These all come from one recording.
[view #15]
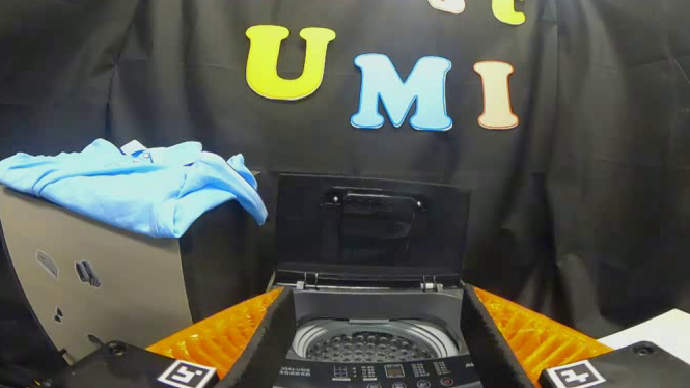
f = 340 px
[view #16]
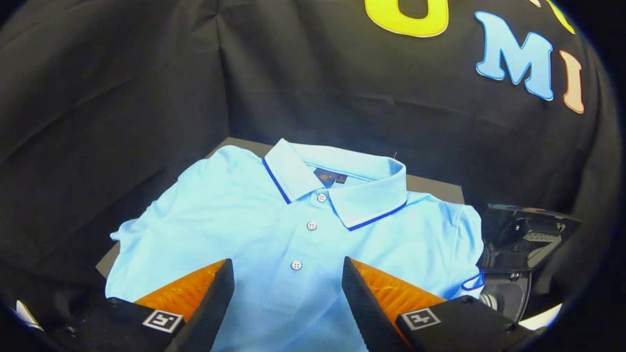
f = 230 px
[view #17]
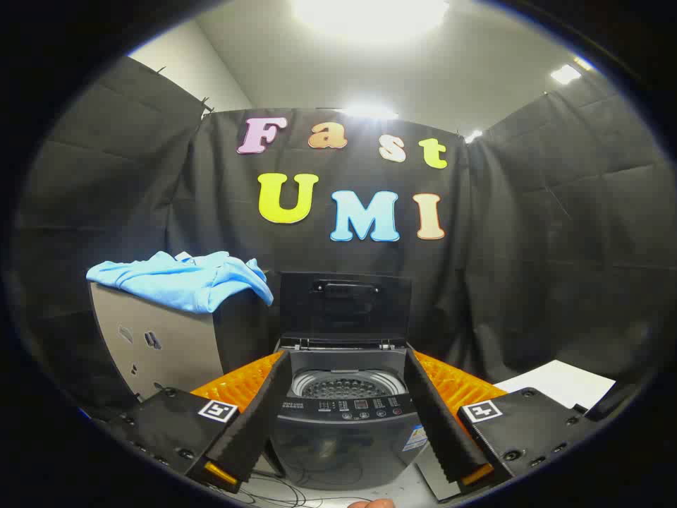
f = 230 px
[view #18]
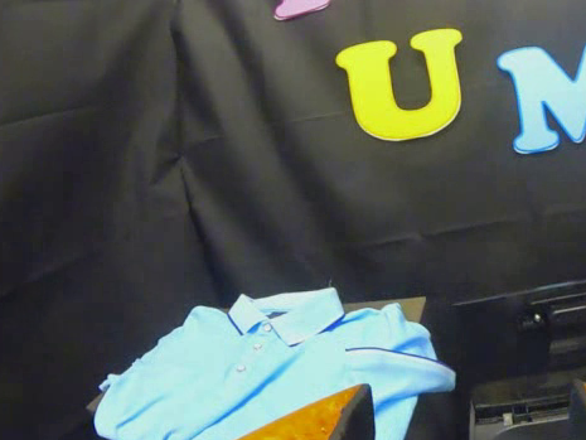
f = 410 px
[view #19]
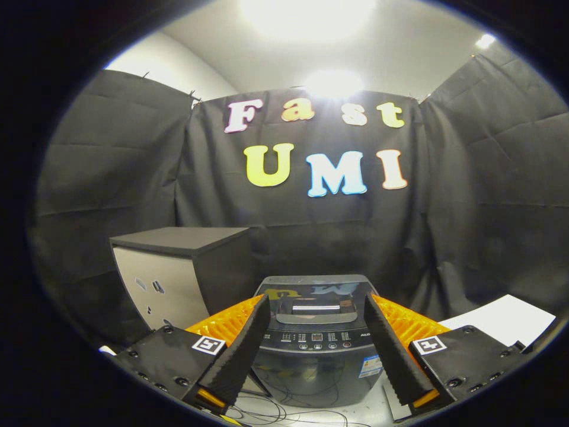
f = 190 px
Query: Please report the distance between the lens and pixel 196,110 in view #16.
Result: 69.8 cm
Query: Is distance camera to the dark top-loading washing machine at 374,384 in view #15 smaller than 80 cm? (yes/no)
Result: yes
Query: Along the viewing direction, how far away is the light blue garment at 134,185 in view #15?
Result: 33.2 cm
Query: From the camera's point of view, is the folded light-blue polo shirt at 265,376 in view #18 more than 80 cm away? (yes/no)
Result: no
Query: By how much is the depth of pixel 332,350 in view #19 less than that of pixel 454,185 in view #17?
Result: 93.9 cm
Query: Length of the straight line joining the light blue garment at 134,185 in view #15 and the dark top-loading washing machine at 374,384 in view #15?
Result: 39.3 cm
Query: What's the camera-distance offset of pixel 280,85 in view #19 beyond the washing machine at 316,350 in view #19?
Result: 155.0 cm
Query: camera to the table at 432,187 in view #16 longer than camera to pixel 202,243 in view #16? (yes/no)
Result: yes
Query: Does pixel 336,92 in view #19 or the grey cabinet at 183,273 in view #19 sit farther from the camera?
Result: pixel 336,92 in view #19
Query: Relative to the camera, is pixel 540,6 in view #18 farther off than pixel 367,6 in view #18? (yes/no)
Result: no
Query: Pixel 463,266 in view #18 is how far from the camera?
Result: 98.9 cm
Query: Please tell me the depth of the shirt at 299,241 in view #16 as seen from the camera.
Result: 20.8 cm
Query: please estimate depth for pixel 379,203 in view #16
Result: 23.9 cm
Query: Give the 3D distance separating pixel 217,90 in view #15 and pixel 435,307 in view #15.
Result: 103.3 cm
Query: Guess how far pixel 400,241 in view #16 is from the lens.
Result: 21.0 cm
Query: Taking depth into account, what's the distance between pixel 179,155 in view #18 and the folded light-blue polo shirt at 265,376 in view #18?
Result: 90.9 cm
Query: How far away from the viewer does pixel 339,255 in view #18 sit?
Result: 110.3 cm
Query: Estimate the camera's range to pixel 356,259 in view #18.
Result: 109.1 cm
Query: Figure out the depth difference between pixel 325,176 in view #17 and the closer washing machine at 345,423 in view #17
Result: 91.3 cm
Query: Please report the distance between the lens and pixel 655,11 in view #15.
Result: 59.4 cm
